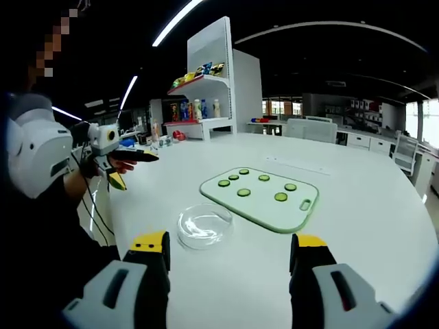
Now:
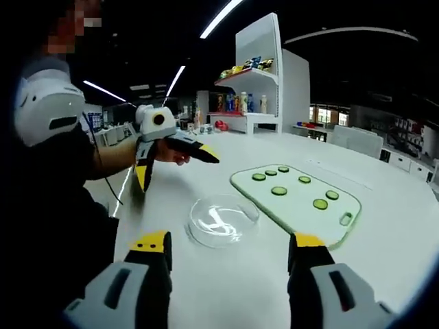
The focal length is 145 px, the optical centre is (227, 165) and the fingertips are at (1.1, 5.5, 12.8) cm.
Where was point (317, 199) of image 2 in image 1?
[278, 193]
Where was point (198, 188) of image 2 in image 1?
[171, 202]
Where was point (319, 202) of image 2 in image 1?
[279, 195]
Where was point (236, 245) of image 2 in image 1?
[218, 244]
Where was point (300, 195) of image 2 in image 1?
[262, 192]
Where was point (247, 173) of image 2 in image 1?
[213, 181]
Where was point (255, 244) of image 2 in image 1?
[234, 240]
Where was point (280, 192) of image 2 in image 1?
[244, 194]
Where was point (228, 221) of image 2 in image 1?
[208, 225]
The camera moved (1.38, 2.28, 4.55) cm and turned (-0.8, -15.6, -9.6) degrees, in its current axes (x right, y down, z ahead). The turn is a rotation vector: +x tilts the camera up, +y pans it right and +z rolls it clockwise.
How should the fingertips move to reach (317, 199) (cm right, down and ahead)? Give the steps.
Match in image 1: (278, 193)
Lens distortion: too large to triangulate
Depth by eye ≈ 24.2 cm
Right of the camera ≈ 18.1 cm
Down from the camera ≈ 6.8 cm
From the fingertips = (right, down, depth) - fingertips = (18.1, 6.8, 24.2) - (1.1, 5.5, 12.8) = (17.0, 1.3, 11.4) cm
Between the fingers? no
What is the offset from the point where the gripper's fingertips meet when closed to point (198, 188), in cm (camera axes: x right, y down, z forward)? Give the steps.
Match in image 1: (171, 202)
Lens distortion: too large to triangulate
Depth by eye ≈ 31.4 cm
Right of the camera = (x - centre x) * depth / focal length = (198 - 227) * 31.4 / 145 = -6.3 cm
Down from the camera = (y - centre y) * depth / focal length = (188 - 165) * 31.4 / 145 = 5.0 cm
From the fingertips = (right, down, depth) - fingertips = (-6.3, 5.0, 31.4) - (1.1, 5.5, 12.8) = (-7.4, -0.5, 18.6) cm
Between the fingers? no
